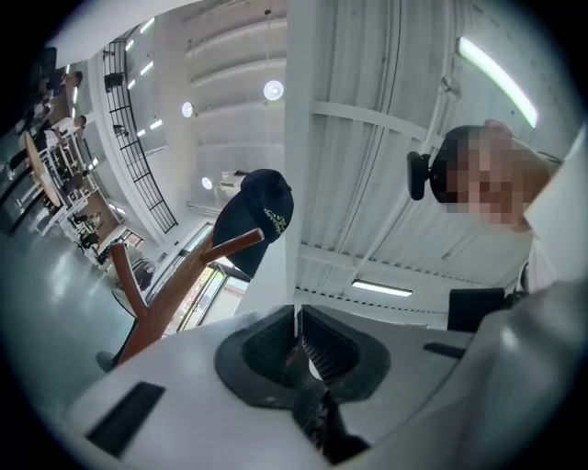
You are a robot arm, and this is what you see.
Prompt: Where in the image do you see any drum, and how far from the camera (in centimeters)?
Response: I can't spot any drum.

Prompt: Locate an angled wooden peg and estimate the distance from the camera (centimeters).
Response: (x=231, y=247), 17cm

